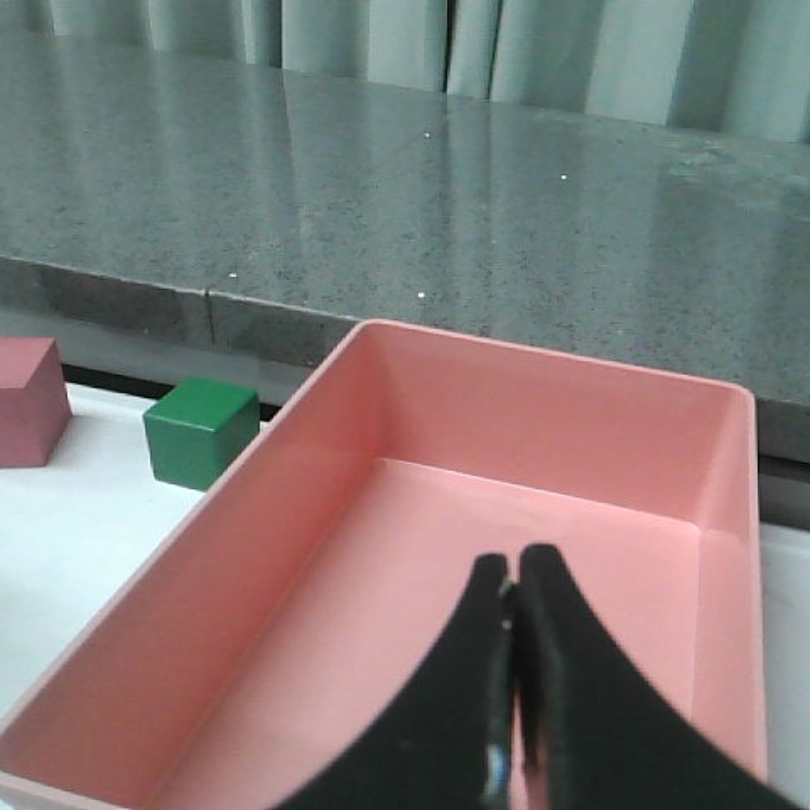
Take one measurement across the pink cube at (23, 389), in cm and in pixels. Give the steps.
True size ≈ 8.1 cm
Endpoints: (23, 338), (23, 466)
Apparent size = 466 - 338 = 128 px
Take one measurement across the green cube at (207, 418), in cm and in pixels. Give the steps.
True size ≈ 7.3 cm
Endpoints: (154, 472), (240, 386)
Apparent size = √((240 - 154)² + (472 - 386)²) = 122 px
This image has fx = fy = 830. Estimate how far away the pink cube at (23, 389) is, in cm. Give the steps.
Depth = focal length × true size / apparent size = 830 × 8.1 / 128 = 52.5 cm
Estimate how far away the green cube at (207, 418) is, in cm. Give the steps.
Depth = focal length × true size / apparent size = 830 × 7.3 / 122 = 49.7 cm
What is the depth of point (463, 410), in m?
0.522
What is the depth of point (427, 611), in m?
0.441
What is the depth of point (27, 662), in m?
0.403
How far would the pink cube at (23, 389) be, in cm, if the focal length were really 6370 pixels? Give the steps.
Depth = focal length × true size / apparent size = 6370 × 8.1 / 128 = 403.1 cm
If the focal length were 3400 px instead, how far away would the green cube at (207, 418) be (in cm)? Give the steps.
Depth = focal length × true size / apparent size = 3400 × 7.3 / 122 = 203.4 cm
